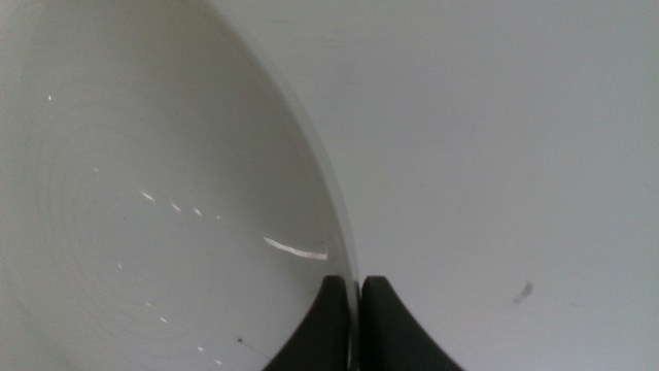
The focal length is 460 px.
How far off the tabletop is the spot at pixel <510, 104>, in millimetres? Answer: 0 mm
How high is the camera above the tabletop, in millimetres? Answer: 252 mm
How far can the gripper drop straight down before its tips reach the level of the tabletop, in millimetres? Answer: 135 mm
